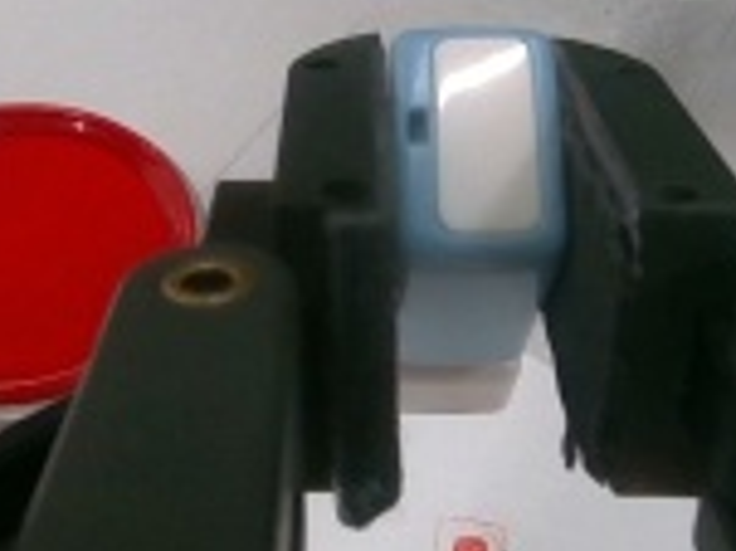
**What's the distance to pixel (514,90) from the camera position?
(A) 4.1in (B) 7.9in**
A

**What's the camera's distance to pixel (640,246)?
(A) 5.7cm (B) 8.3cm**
B

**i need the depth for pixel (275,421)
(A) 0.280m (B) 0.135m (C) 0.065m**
C

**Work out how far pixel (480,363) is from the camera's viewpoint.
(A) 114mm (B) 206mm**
A

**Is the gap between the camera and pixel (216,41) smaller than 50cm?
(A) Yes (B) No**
A

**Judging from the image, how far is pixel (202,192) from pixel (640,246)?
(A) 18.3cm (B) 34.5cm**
A

